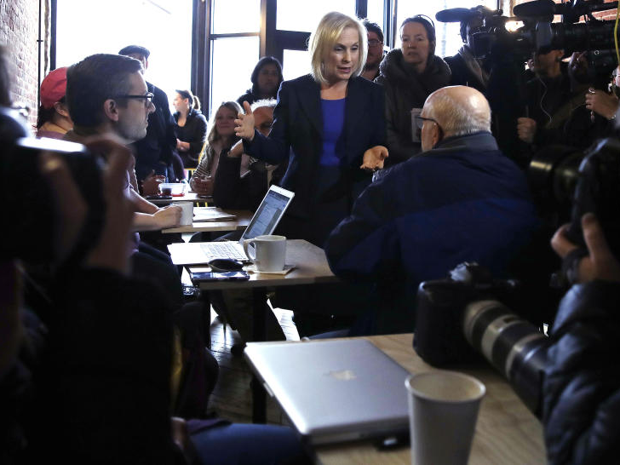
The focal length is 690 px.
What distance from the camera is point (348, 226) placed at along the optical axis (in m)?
1.77

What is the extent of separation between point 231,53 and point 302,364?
295 inches

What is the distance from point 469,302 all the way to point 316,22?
2.10 metres

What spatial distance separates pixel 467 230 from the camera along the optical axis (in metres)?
1.61

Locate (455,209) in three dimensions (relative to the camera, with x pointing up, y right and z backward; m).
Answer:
(0.05, 0.34, -1.63)

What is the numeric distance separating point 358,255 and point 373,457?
37.4 inches

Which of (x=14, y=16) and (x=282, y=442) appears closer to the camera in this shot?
(x=282, y=442)

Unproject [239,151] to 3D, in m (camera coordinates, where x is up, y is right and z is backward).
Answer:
(0.39, -0.33, -3.31)

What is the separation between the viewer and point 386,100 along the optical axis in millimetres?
3019

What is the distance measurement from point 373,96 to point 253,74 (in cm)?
184

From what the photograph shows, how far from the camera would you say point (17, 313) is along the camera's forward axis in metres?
0.35

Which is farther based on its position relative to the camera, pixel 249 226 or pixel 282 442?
pixel 249 226

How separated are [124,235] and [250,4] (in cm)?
801

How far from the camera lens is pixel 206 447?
107 centimetres

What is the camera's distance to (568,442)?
654mm

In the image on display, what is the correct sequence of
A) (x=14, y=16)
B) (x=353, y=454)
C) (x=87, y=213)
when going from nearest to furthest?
(x=87, y=213) < (x=353, y=454) < (x=14, y=16)

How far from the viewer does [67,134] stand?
0.52 m

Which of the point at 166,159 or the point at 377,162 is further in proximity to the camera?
the point at 166,159

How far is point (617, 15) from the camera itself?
7.13ft

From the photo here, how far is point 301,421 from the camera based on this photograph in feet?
2.80

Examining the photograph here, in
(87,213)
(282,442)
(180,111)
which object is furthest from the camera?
(180,111)

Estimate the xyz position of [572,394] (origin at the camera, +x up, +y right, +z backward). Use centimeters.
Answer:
(-16, 25, -66)

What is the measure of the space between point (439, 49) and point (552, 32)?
18.5 ft
